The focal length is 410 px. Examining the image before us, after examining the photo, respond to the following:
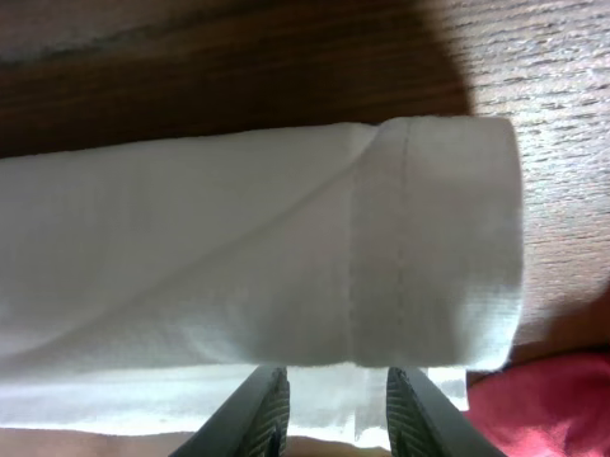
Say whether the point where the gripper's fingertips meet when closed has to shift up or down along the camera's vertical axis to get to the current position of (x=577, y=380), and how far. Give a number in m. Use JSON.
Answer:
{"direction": "down", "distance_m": 0.022}

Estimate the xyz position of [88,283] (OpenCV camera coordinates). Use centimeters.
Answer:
(-4.3, 1.1, 8.5)

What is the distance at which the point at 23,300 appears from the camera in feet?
0.290

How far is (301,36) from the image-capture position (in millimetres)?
67

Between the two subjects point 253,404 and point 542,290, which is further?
point 542,290

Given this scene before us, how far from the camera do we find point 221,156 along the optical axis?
76 millimetres

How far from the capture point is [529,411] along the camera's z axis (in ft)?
0.490

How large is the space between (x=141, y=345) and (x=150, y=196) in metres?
0.030

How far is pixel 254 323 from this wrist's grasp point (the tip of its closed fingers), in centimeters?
3.0

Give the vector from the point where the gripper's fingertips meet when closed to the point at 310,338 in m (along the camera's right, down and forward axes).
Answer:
(-0.006, -0.015, -0.021)

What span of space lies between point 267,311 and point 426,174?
36 millimetres

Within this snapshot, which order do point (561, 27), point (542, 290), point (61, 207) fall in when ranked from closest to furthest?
point (561, 27) → point (61, 207) → point (542, 290)

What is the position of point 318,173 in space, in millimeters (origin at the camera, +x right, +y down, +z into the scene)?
(2, -9, 71)

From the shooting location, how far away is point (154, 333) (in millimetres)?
83

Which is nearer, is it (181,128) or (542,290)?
(181,128)

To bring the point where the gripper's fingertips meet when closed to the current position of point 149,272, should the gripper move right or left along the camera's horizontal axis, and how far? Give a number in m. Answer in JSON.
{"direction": "left", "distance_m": 0.037}

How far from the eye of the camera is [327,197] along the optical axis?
0.070m

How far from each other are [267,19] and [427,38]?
0.086 feet

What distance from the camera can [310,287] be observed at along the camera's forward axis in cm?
7.1

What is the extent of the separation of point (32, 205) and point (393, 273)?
0.233ft

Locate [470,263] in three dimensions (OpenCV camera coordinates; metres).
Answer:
(0.026, 0.006, 0.063)

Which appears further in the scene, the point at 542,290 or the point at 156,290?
the point at 542,290

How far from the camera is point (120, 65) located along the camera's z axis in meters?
0.073

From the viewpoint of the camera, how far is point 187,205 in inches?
3.05

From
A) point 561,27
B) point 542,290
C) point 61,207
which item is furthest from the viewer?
point 542,290
